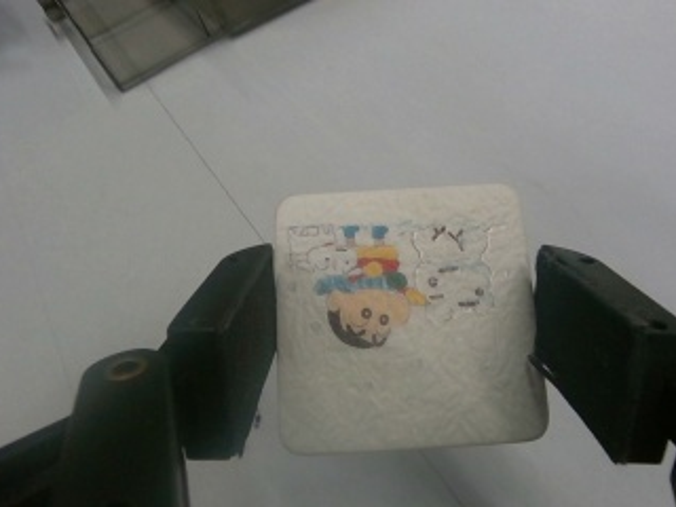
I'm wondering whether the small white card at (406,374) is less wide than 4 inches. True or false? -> true
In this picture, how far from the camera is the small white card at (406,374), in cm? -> around 8.6 centimeters
